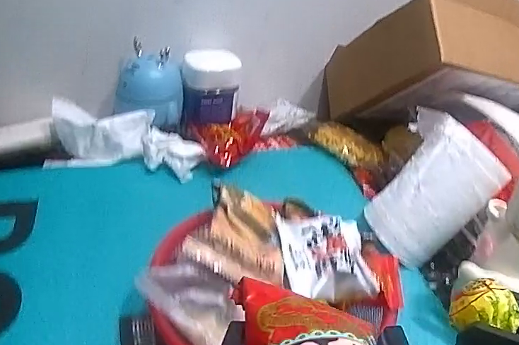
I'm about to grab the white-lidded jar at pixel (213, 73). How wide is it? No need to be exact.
7 cm

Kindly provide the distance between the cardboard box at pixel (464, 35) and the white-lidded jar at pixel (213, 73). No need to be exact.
29 cm

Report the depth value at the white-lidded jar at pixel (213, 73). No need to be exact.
49 cm

